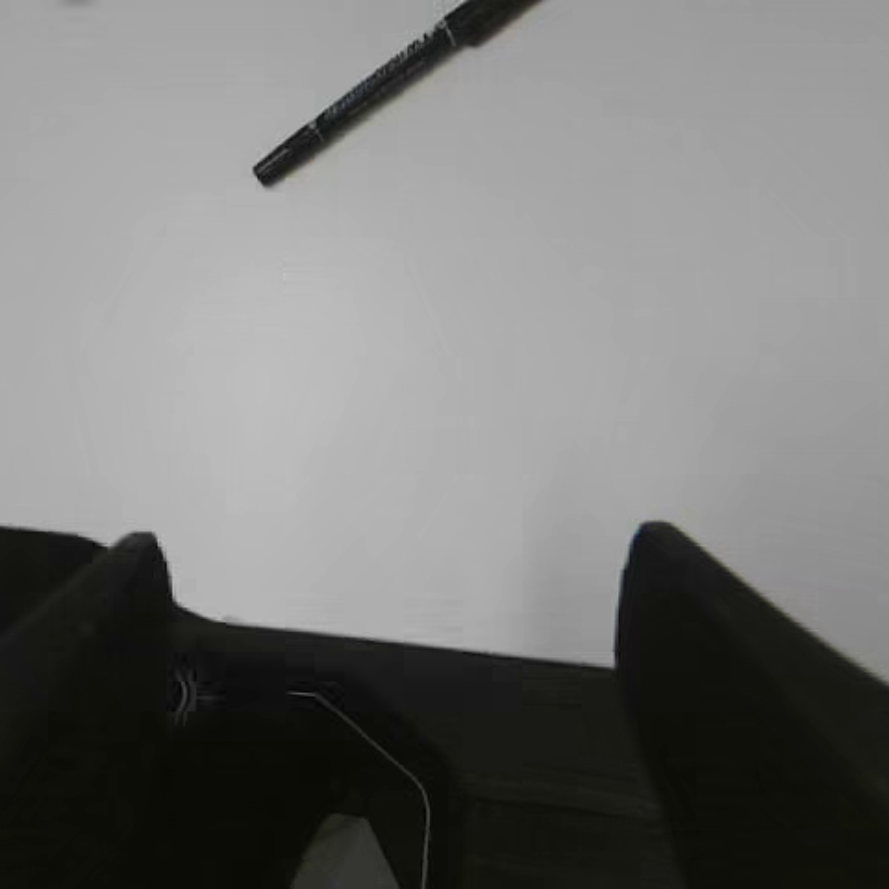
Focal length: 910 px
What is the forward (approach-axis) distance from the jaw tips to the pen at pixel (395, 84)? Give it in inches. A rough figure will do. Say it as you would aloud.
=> Ten inches
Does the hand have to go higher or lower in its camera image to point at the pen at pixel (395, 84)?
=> Up
